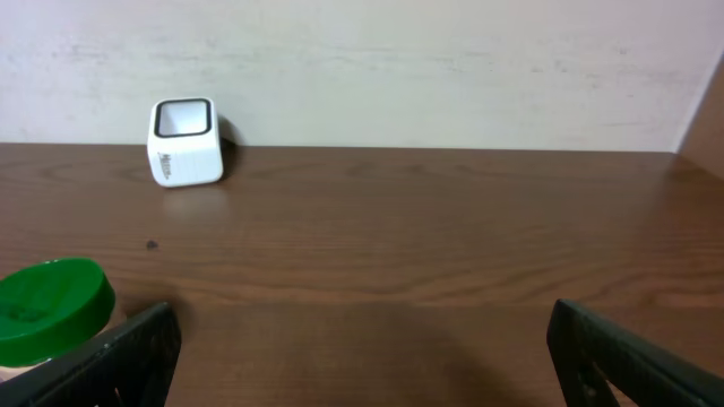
Input: Say the depth of the spot at pixel (430, 49).
Output: 21.1 inches
Input: Say the depth of the spot at pixel (619, 370).
Output: 2.8 inches
Input: Say the depth of the spot at pixel (95, 327).
Output: 8.3 inches
Input: Say the depth of the spot at pixel (131, 302).
Output: 12.3 inches
Input: Say the depth of the spot at pixel (610, 344).
Output: 2.9 inches
Input: Say the depth of the spot at pixel (704, 201).
Output: 18.8 inches
Input: How far away does the spot at pixel (210, 179) sit from the point where this was shot?
Output: 19.4 inches
Input: Straight-line distance, the spot at pixel (704, 201) to the spot at pixel (131, 302)?
Output: 26.6 inches
